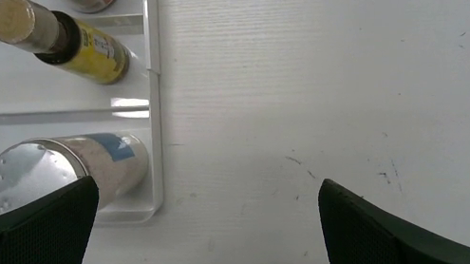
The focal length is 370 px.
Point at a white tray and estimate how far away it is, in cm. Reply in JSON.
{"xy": [20, 100], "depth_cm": 36.3}
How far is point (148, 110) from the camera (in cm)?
35.8
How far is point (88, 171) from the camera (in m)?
0.227
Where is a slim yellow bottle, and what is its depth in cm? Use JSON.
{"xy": [65, 43], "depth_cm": 24.1}
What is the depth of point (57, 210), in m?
0.116
